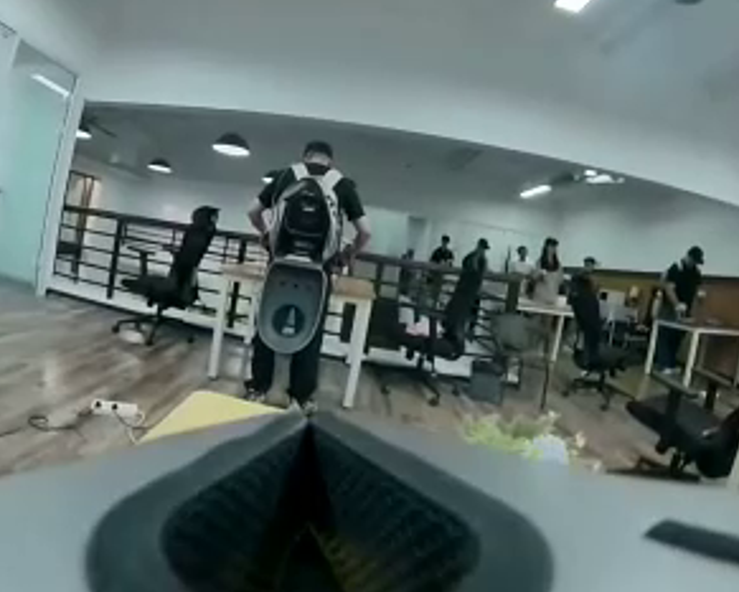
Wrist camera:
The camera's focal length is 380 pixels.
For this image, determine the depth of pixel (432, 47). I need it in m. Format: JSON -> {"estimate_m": 3.014}
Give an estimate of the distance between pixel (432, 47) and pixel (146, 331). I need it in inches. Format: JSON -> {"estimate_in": 138.9}
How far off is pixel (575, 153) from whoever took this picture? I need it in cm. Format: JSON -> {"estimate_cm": 321.8}
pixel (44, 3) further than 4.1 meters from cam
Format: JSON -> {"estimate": false}
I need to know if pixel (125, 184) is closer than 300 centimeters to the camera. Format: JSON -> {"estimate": false}
